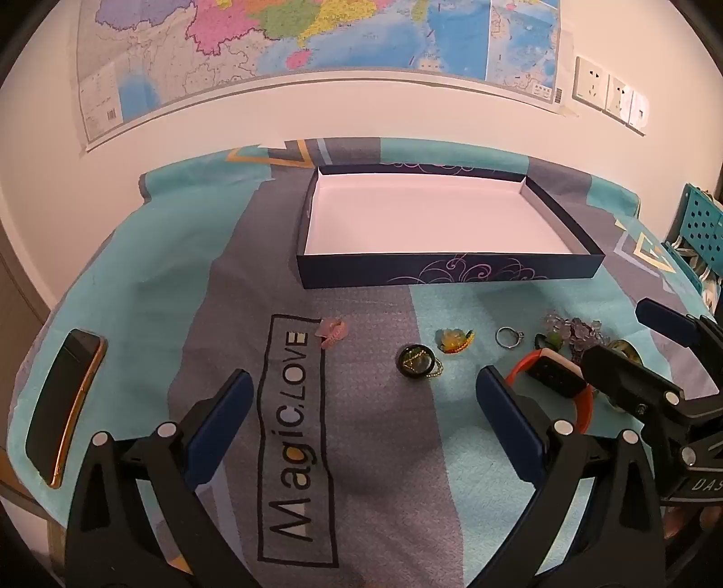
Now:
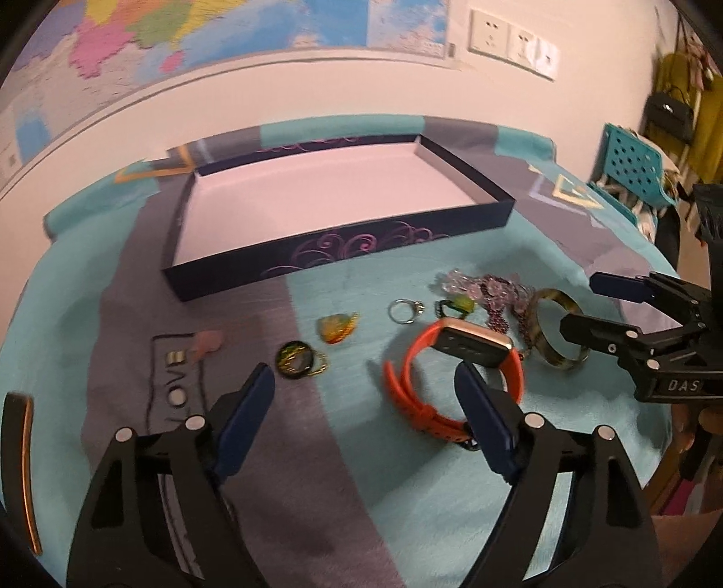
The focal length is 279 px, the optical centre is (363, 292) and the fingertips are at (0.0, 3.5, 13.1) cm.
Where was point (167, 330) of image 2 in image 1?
[288, 312]
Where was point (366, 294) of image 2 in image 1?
[478, 316]
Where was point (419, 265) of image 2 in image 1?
[522, 300]
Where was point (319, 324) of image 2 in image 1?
[439, 334]
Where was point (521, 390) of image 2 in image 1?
[589, 421]
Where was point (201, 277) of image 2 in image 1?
[330, 271]
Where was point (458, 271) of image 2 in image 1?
[553, 311]
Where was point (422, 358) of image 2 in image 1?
[517, 379]
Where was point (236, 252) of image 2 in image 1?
[370, 256]
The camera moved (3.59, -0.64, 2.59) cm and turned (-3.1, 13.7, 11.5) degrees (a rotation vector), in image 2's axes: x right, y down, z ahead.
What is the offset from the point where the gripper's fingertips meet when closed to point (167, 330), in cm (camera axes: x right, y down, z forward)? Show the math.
Same point in image 1: (288, 312)
Lens distortion: too large to triangulate
Estimated depth ≈ 15.1 cm
Right of the camera ≈ -13.1 cm
Down from the camera ≈ 2.6 cm
Offset = (right, down, depth) − fingertips = (-13.1, 2.6, 15.1) − (0.0, 3.5, 13.1) = (-13.1, -0.9, 2.0) cm
Would closing now pinch that exact spot? no
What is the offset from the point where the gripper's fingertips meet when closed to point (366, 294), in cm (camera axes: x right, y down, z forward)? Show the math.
Same point in image 1: (478, 316)
Lens distortion: too large to triangulate
Estimated depth ≈ 18.2 cm
Right of the camera = (x − centre x) × depth ÷ focal length = (366 − 363) × 18.2 ÷ 279 = 0.2 cm
Down from the camera = (y − centre y) × depth ÷ focal length = (294 − 292) × 18.2 ÷ 279 = 0.1 cm
Offset = (right, down, depth) − fingertips = (0.2, 0.1, 18.2) − (0.0, 3.5, 13.1) = (0.2, -3.4, 5.1) cm
Would closing now pinch that exact spot? no
